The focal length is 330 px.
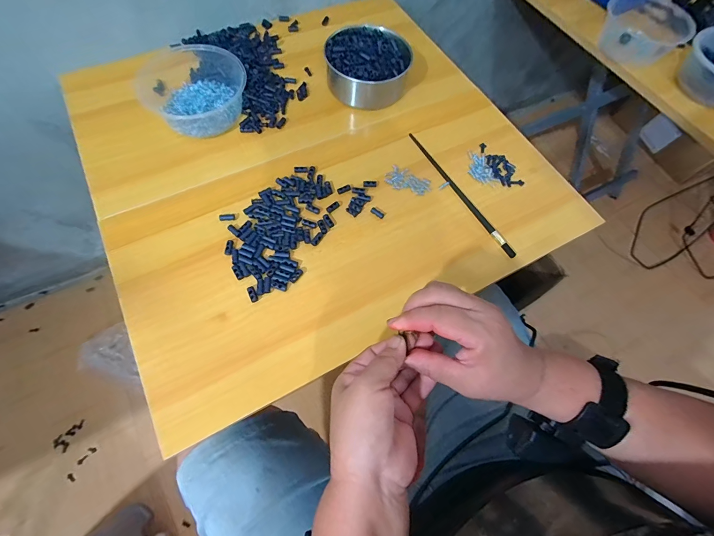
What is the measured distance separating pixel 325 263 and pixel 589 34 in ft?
2.071

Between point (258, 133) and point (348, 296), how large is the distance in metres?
0.273

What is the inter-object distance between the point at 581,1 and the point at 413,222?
0.564 m

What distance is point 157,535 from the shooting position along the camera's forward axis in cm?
63.0

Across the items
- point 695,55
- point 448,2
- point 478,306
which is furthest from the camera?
point 448,2

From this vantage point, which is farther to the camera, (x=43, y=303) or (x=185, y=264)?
(x=43, y=303)

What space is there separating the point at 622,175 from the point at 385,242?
3.224 feet

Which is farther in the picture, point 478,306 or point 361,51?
point 361,51

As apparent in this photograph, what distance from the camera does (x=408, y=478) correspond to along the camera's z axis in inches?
9.01

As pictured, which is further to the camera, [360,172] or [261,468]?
[360,172]

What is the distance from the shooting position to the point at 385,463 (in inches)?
8.68

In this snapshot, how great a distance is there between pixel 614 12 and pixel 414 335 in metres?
0.669

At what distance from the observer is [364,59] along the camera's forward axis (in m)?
0.484

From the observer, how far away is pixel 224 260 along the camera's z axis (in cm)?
38.5

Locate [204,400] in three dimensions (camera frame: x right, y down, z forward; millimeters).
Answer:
(-152, 131, 324)

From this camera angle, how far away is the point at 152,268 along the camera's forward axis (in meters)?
0.374

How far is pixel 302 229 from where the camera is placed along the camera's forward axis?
40.8cm

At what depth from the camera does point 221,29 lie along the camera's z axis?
543mm

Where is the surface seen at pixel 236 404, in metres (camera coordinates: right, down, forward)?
(-0.121, 0.136, 0.327)

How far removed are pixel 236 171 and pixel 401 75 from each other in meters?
0.279

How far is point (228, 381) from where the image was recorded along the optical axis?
336mm

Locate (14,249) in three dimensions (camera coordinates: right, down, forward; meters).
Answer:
(-0.737, -0.040, 0.698)

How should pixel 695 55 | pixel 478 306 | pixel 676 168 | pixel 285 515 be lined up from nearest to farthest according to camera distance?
1. pixel 478 306
2. pixel 285 515
3. pixel 695 55
4. pixel 676 168
